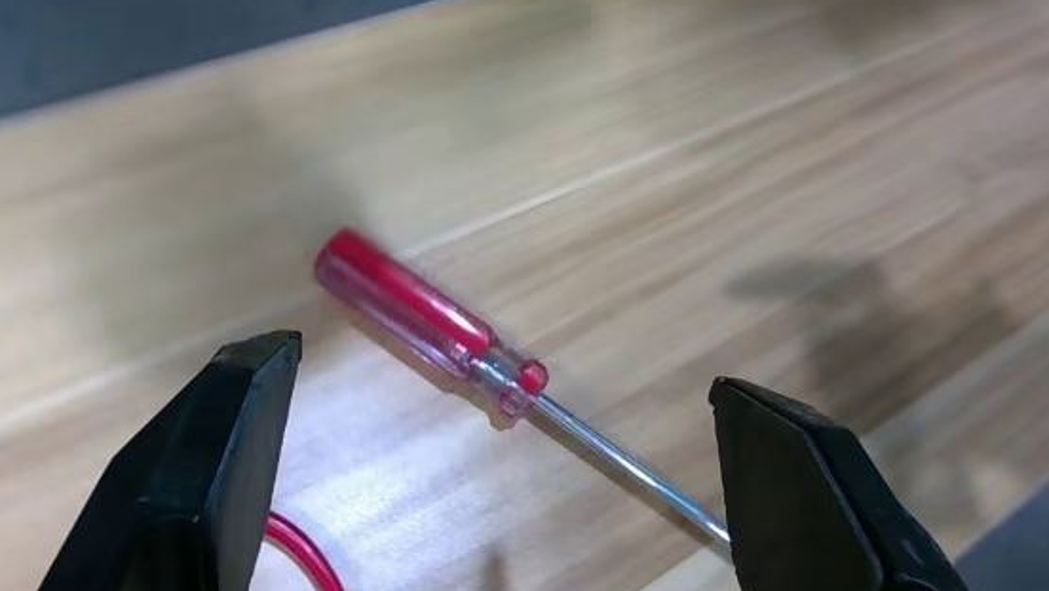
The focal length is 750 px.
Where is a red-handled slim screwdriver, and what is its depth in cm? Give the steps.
Position in the image: (352, 268)
Opposite edges: (511, 417), (545, 368)
Span in pixels = √((545 - 511)² + (417 - 368)²) = 60 px
Physical span ≈ 1.9 cm
Distance from the camera = focal length · physical span / span in pixels = 750 · 1.9 / 60 = 23.8 cm
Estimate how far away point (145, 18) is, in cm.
24.7
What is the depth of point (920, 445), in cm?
27.6
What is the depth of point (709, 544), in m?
0.25
